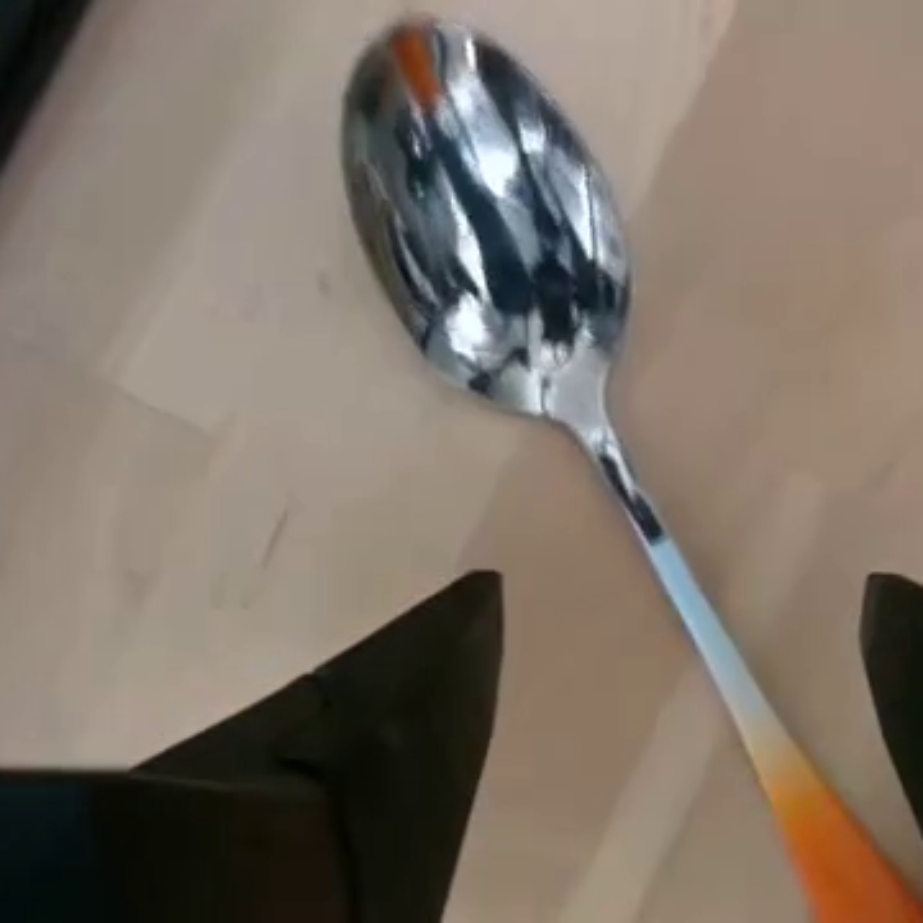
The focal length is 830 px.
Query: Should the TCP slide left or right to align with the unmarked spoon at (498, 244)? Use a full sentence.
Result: With respect to the fingers, the unmarked spoon at (498, 244) is located on the left.
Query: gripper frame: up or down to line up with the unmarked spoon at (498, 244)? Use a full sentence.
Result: In the gripper's frame, the vertical direction toward the unmarked spoon at (498, 244) is up.
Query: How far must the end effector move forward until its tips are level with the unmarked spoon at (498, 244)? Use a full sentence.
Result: The unmarked spoon at (498, 244) lies ahead of the gripper tips, along the gripper axis, by 3.3 cm.
